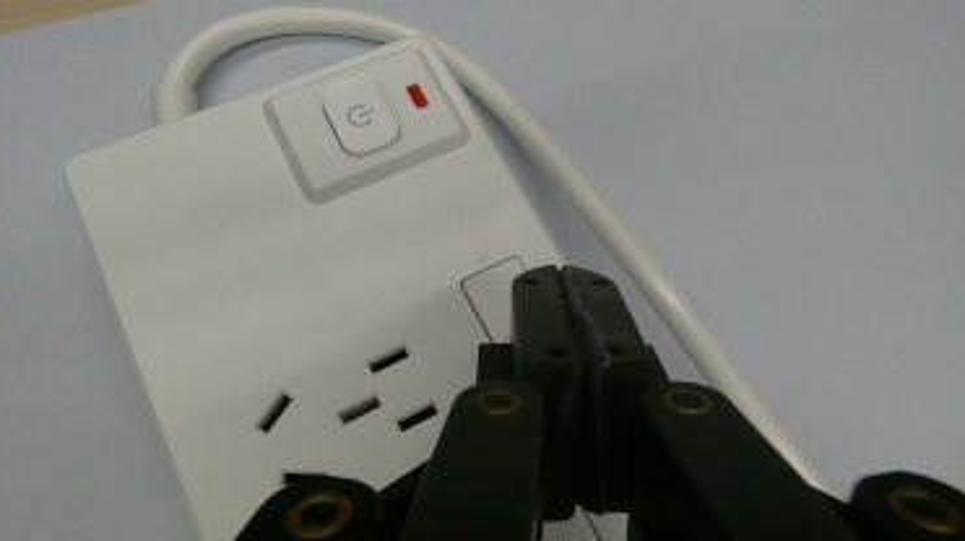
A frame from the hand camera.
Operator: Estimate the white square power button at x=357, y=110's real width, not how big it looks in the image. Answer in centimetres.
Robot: 1.3 cm
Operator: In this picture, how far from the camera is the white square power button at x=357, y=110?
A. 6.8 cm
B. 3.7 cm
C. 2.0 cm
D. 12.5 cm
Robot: D
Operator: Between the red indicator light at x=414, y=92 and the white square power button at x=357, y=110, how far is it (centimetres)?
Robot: 1.4 cm
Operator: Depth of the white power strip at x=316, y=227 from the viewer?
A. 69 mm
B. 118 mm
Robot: B
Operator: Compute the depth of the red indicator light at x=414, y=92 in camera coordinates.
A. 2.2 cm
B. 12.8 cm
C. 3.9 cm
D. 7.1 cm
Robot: B
